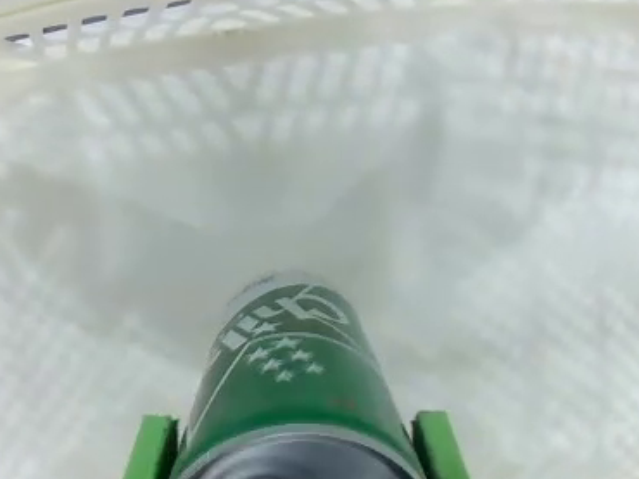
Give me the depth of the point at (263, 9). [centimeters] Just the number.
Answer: 18.3
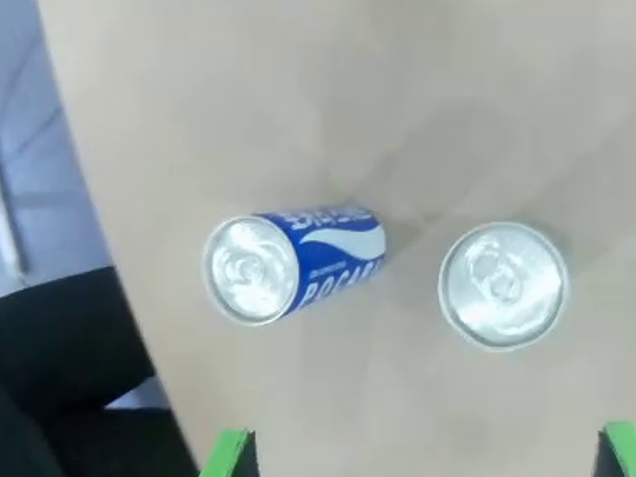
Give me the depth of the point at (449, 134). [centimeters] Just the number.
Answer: 36.6
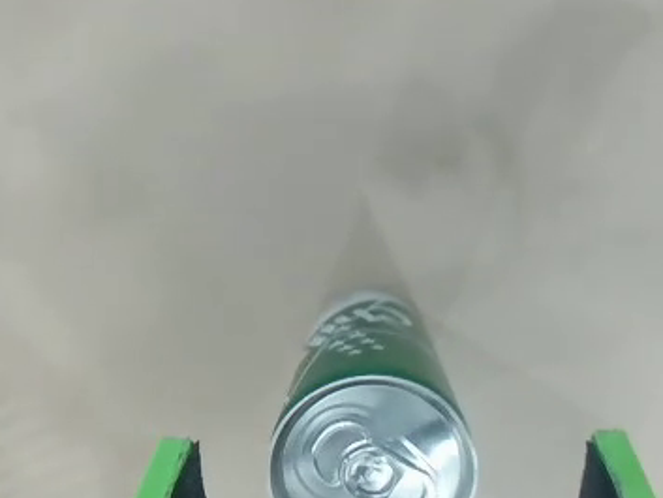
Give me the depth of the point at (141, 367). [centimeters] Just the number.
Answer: 29.5
